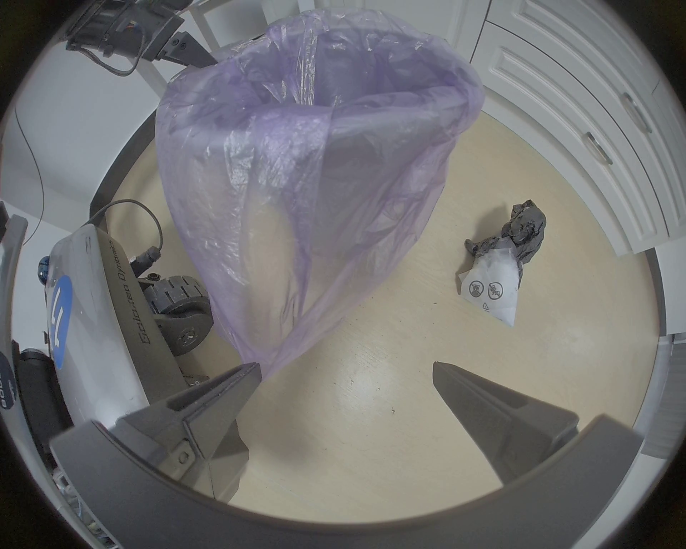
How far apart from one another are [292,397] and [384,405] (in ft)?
0.496

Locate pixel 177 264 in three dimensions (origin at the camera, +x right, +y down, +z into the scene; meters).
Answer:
(-0.360, -0.022, 0.320)

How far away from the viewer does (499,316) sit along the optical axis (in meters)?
0.195

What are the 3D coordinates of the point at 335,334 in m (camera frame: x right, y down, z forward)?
(-0.011, 0.091, 0.280)

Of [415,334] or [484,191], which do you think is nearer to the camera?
[415,334]

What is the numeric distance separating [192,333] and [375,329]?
0.292 meters

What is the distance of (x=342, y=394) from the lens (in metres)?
0.262

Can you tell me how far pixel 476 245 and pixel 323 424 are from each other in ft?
1.294

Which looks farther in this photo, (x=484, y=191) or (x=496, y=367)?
(x=484, y=191)

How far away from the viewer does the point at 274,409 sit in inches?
10.45

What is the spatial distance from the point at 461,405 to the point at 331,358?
0.234 m

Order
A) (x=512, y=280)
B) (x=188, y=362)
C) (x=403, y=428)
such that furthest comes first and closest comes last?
1. (x=188, y=362)
2. (x=403, y=428)
3. (x=512, y=280)

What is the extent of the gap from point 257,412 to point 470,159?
2.187ft

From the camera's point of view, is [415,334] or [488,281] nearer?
[488,281]

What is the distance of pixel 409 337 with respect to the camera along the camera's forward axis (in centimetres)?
27.1

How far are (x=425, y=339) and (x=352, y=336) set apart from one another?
0.380 ft

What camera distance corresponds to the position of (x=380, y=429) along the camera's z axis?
24.8 centimetres

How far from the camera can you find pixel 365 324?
11.01 inches

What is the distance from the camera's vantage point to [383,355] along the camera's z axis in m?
0.269

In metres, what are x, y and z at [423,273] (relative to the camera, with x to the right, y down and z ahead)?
(0.132, -0.002, 0.287)

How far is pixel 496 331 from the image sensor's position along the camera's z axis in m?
0.258

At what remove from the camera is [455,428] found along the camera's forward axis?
23.5cm

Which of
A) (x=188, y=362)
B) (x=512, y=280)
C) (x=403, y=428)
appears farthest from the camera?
(x=188, y=362)
